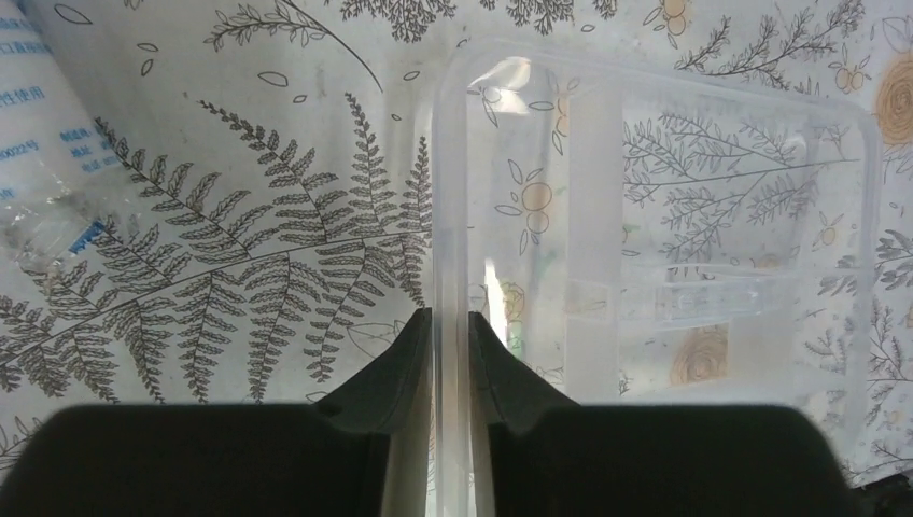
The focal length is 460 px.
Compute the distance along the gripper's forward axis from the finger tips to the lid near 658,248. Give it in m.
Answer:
0.055 meters.
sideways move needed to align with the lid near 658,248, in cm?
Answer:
Right by 9.0 centimeters.
